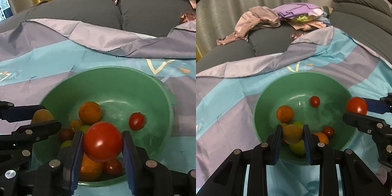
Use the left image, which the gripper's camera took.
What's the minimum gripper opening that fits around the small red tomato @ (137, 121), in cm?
About 3.0 centimeters
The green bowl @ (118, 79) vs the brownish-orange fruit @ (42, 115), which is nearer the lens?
The brownish-orange fruit
